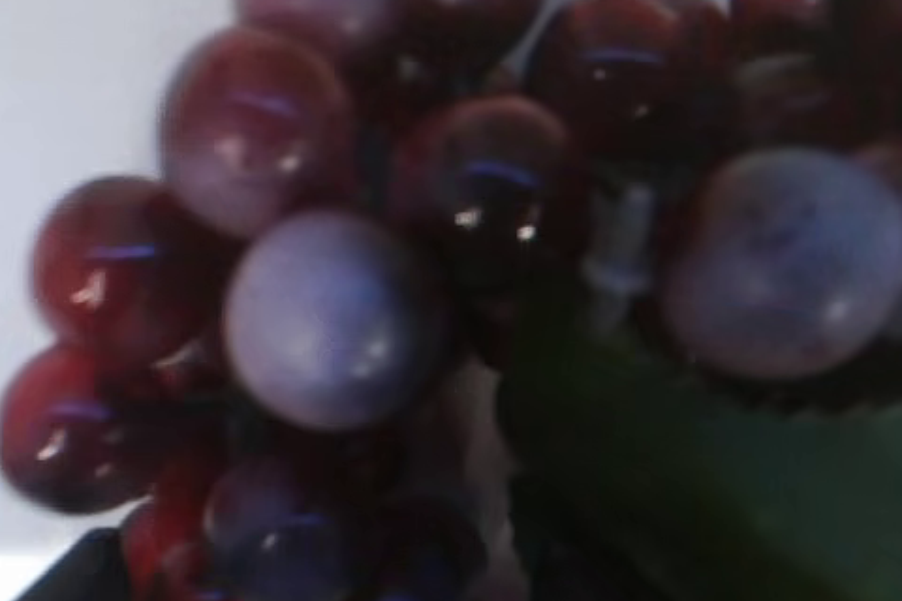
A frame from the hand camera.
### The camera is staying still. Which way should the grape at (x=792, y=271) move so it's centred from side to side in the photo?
Left.

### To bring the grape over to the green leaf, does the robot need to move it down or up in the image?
Down.

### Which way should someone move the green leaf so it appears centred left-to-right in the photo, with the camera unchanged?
Left.

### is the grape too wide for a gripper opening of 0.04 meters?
No.

